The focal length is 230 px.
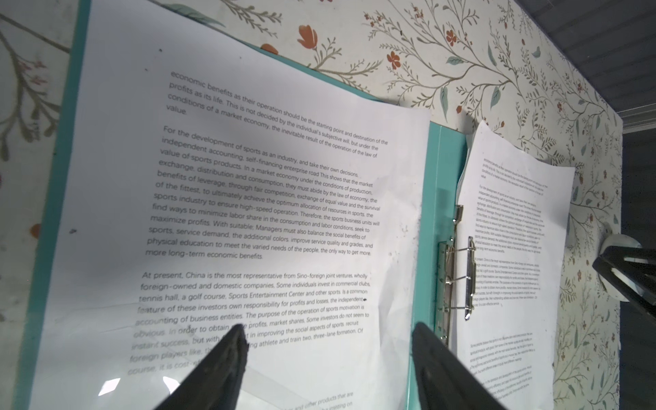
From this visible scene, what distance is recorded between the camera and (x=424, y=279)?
20.9 cm

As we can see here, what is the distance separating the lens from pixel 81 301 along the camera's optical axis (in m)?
0.107

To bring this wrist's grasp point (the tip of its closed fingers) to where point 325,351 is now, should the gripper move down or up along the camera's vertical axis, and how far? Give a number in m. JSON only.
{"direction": "down", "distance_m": 0.046}

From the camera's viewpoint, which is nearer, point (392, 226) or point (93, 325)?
point (93, 325)

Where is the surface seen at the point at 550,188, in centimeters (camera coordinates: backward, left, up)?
(-32.5, -31.6, 2.1)

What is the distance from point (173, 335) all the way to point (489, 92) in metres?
0.362

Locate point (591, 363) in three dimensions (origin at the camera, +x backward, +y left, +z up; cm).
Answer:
(-39.2, -45.0, -25.3)

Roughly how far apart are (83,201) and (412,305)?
8.82 inches

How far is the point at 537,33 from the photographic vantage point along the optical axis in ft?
1.071

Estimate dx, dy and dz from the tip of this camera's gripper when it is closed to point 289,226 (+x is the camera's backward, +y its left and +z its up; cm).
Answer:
(-5.9, 2.5, 3.7)

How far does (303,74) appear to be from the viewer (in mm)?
161

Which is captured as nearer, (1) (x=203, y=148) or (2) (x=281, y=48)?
(1) (x=203, y=148)

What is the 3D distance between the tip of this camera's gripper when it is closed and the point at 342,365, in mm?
95

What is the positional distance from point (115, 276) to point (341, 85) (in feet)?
0.576

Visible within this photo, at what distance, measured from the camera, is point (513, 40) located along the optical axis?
0.971ft

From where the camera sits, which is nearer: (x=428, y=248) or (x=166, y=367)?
(x=166, y=367)

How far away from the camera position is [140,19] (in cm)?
11.9

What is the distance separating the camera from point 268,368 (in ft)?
0.473

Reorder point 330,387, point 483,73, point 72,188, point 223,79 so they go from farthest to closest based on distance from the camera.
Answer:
1. point 483,73
2. point 330,387
3. point 223,79
4. point 72,188

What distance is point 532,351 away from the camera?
11.77 inches

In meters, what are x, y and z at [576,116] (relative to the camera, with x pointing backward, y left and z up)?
(-0.384, -0.415, 0.139)

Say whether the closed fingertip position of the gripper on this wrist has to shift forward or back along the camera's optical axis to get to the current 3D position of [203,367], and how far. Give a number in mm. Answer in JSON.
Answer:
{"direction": "back", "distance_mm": 24}

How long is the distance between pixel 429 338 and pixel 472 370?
0.726 feet

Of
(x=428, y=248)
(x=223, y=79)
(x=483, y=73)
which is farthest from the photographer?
(x=483, y=73)

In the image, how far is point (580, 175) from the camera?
1.277 feet

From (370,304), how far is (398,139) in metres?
0.128

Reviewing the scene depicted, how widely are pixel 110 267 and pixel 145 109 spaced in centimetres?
7.6
